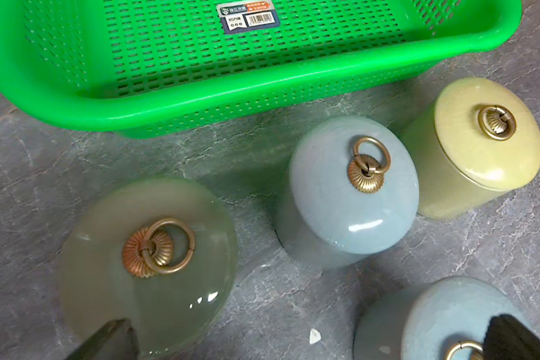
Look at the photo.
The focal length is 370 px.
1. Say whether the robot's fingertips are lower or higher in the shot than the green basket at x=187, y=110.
lower
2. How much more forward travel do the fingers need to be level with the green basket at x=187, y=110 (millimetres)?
roughly 120 millimetres
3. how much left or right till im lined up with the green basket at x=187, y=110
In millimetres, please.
66 millimetres to the left
